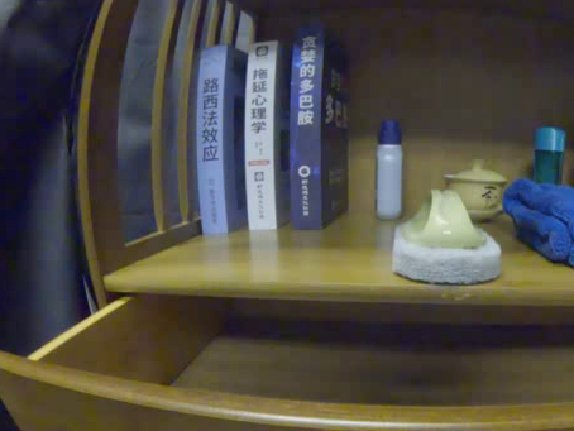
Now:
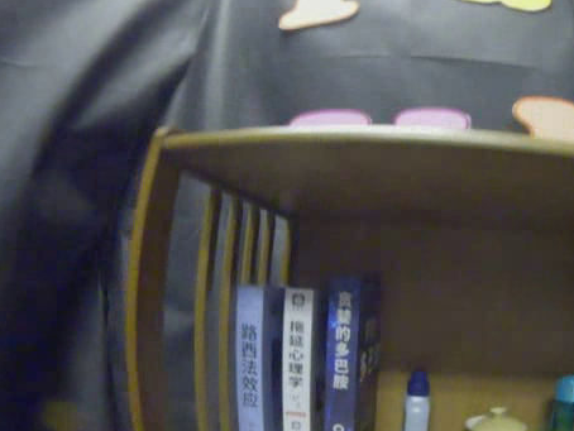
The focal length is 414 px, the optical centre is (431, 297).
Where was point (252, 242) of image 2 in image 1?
[217, 23]
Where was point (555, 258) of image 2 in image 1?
[524, 35]
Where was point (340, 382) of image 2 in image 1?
[305, 118]
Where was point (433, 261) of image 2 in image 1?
[399, 36]
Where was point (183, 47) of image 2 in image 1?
out of view
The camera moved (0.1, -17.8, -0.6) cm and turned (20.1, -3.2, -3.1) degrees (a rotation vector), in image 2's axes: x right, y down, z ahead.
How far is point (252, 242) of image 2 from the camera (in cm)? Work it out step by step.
Same point in image 1: (217, 23)
Lens distortion: too large to triangulate
Depth by eye ~ 46.8 cm
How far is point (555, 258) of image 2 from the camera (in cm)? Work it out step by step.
Same point in image 1: (524, 35)
Lens distortion: too large to triangulate
Depth by eye ~ 60.9 cm
